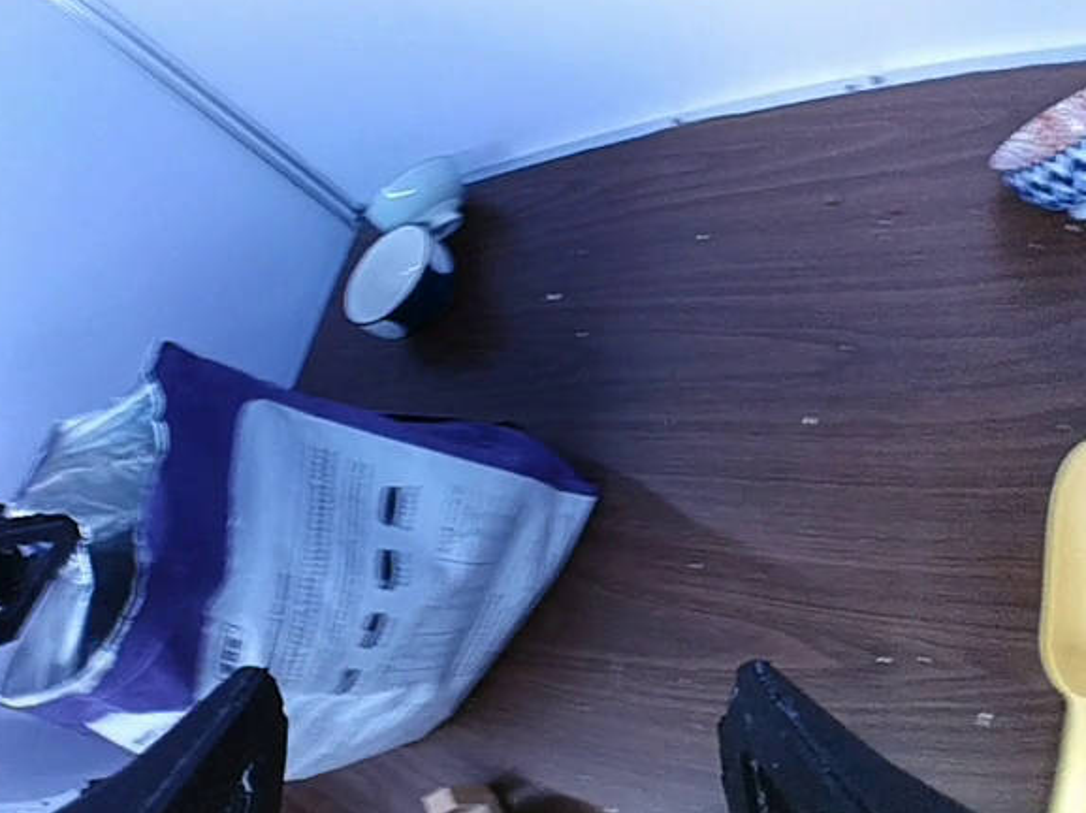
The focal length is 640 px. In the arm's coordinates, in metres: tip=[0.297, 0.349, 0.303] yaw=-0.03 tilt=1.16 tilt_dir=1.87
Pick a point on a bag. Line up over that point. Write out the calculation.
Bag: pixel (347, 550)
Going straight down, the gripper lands at: (826, 712)
Offset right in the image ≈ -0.130 m
Offset up in the image ≈ 0.074 m
Image right, in the arm's axes = (cos(yaw), sin(yaw)) = (cos(-0.03), sin(-0.03)) = (1.000, -0.030)
Image up, in the arm's axes = (-sin(yaw), cos(yaw)) = (0.030, 1.000)
Move = offset right × image right + offset up × image up = -0.130 × (1.000, -0.030) + 0.074 × (0.030, 1.000) = (-0.128, 0.078) m
Target = tip + move = (0.297, 0.349) + (-0.128, 0.078) = (0.169, 0.427) m
Length of the move = √((-0.128)² + 0.078²) = 0.150 m
Lined up to begin with (within 0.02 m)? 0.150 ≥ 0.02, so no
